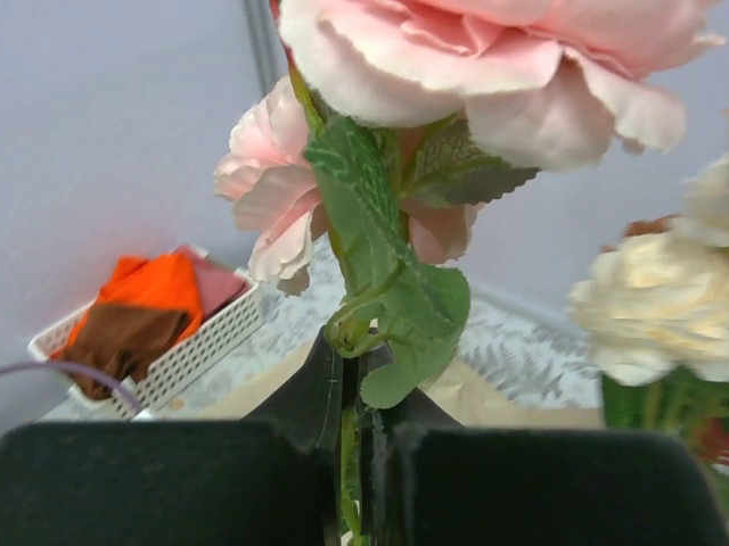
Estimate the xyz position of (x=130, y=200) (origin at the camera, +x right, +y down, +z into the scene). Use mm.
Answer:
(-365, -113, 760)

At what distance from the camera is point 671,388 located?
0.23 m

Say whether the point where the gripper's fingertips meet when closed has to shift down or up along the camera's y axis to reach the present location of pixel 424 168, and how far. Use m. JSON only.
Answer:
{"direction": "up", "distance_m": 0.039}

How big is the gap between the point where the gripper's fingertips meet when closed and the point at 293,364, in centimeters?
61.0

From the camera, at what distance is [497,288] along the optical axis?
0.82m

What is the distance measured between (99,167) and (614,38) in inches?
30.43

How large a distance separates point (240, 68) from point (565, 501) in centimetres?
91.0

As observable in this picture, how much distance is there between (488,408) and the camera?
2.125 ft

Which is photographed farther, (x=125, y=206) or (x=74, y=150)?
(x=125, y=206)

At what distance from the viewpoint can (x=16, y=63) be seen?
582 millimetres

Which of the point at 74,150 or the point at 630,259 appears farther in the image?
the point at 74,150

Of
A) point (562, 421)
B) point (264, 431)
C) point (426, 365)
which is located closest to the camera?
point (264, 431)

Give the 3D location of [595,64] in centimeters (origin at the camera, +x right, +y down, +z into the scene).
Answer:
(3.1, -2.8, 6.6)

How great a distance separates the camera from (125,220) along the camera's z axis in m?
0.76

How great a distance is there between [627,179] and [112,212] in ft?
2.35

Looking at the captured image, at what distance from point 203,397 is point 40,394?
27.3 centimetres

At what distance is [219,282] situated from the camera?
0.77 meters

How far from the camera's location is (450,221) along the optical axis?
10.1 cm

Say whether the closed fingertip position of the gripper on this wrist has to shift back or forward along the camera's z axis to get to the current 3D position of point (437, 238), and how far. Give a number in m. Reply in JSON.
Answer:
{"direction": "back", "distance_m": 0.046}

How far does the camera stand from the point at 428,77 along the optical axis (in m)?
0.07

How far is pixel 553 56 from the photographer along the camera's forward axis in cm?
6.4

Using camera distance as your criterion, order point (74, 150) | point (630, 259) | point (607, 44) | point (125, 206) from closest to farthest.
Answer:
point (607, 44), point (630, 259), point (74, 150), point (125, 206)

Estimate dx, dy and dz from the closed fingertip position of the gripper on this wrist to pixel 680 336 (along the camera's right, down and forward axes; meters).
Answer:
(0.124, 0.004, 0.038)

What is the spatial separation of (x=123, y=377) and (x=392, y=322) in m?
0.62

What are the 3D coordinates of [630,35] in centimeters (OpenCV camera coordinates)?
(3.5, -3.1, 6.5)

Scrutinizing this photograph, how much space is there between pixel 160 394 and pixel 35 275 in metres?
0.24

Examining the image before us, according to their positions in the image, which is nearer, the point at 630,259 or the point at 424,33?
the point at 424,33
